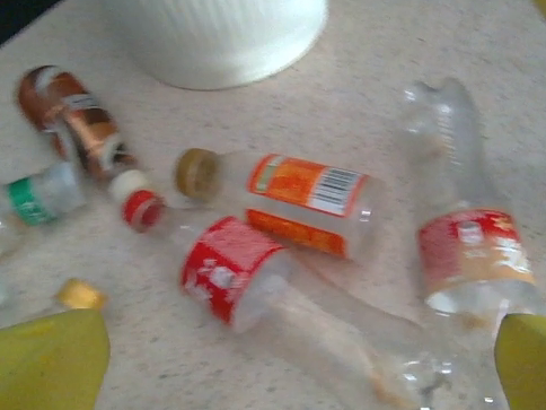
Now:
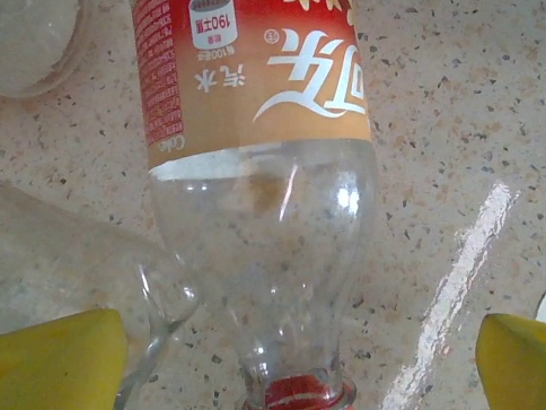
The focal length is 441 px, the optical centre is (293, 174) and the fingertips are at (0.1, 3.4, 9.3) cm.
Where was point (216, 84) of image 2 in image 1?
[474, 256]
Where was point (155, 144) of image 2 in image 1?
[445, 278]
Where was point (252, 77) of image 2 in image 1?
[489, 254]
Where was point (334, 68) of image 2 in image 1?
[519, 253]
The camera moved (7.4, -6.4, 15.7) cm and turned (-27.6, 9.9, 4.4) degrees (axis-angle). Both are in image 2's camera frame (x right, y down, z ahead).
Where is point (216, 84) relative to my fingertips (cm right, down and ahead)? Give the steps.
Match in image 1: (474, 256)
Lens distortion: small
Corrected for the turn = (474, 256) rotated by (27.6, -9.9, -4.4) degrees = (391, 28)
Disparity in x = 391 − 216 = 175 px
Pixels from centre = 391 − 293 = 98 px
Depth = (focal length × move right − pixels from centre × move ahead) ÷ disparity = (441 × 7.4 − 98 × 15.7) ÷ 175 = (3263.4 − 1538.6) ÷ 175 = 1724.8 ÷ 175 = 9.9 cm
Right of the camera = (x − centre x) × depth ÷ focal length = (216 − 293) × 9.9 ÷ 441 = -1.7 cm
Down from the camera = (y − centre y) × depth ÷ focal length = (84 − 174) × 9.9 ÷ 441 = -2.0 cm
Offset = (right, down, depth) − fingertips = (-1.7, -2.0, 9.9) − (0.1, 3.4, 9.3) = (-1.8, -5.4, 0.6) cm
Between the fingers? no
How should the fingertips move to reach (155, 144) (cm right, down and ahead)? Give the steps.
Match in image 1: (445, 278)
Lens distortion: small
Corrected for the turn = (445, 278) rotated by (27.6, -9.9, -4.4) degrees = (363, 52)
Disparity in x = 363 − 155 = 208 px
Pixels from centre = 363 − 293 = 70 px
Depth = (focal length × move right − pixels from centre × move ahead) ÷ disparity = (441 × 7.4 − 70 × 15.7) ÷ 208 = (3263.4 − 1099) ÷ 208 = 2164.4 ÷ 208 = 10.4 cm
Right of the camera = (x − centre x) × depth ÷ focal length = (155 − 293) × 10.4 ÷ 441 = -3.3 cm
Down from the camera = (y − centre y) × depth ÷ focal length = (144 − 174) × 10.4 ÷ 441 = -0.7 cm
Offset = (right, down, depth) − fingertips = (-3.3, -0.7, 10.4) − (0.1, 3.4, 9.3) = (-3.4, -4.1, 1.1) cm
Between the fingers? no
